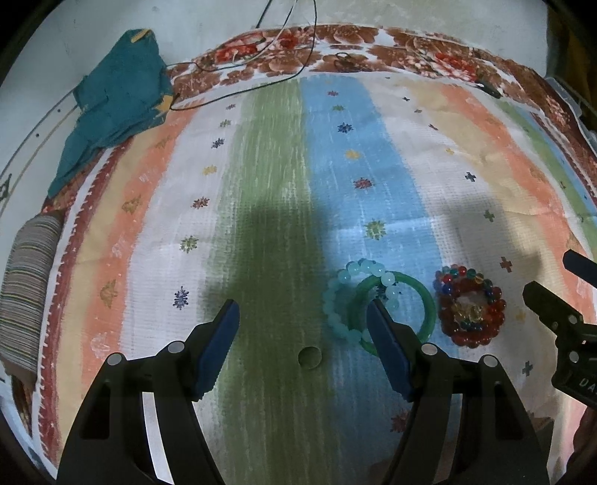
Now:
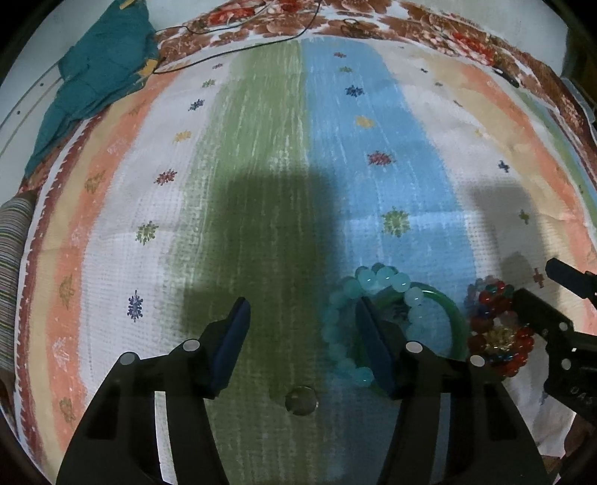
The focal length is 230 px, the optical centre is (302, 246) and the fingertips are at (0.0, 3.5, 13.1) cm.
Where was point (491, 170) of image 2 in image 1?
[457, 181]
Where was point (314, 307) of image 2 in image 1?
[317, 291]
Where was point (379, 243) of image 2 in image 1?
[363, 245]
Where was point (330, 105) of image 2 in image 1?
[326, 142]
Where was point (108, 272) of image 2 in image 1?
[154, 275]
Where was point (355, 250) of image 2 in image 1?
[345, 251]
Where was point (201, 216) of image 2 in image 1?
[232, 232]
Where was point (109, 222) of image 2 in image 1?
[152, 237]
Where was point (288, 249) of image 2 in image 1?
[297, 252]
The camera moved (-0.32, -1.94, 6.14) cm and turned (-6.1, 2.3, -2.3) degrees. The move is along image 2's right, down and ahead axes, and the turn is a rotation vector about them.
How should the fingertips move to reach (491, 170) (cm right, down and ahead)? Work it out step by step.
Match in image 1: (457, 181)
Lens distortion: too large to triangulate
Depth by eye ~ 16.1 cm
Right of the camera ~ 18.8 cm
Down from the camera ~ -7.6 cm
From the fingertips = (right, down, depth) - fingertips = (18.8, -7.6, 16.1) - (0.0, 3.5, 13.1) = (18.8, -11.1, 3.0) cm
Between the fingers? no
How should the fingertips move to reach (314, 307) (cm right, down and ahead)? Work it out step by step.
Match in image 1: (317, 291)
Lens distortion: small
Corrected for the turn = (317, 291) rotated by (6.1, -2.3, 2.3) degrees = (306, 266)
Shift in y = 266 - 307 = -41 px
Pixels from centre = 266 - 246 = 20 px
Depth = (focal length * move down - pixels from centre * move ahead) / shift = (230 * (-1.94) - 20 * 6.14) / (-41) = (-446.2 - 122.8) / (-41) = -569 / (-41) = 13.9 cm
Right of the camera = (x - centre x) * depth / focal length = (314 - 302) * 13.9 / 230 = 0.7 cm
Down from the camera = (y - centre y) * depth / focal length = (307 - 246) * 13.9 / 230 = 3.7 cm
From the fingertips = (right, down, depth) - fingertips = (0.7, 3.7, 13.9) - (0.0, 3.5, 13.1) = (0.7, 0.2, 0.8) cm
Between the fingers? maybe
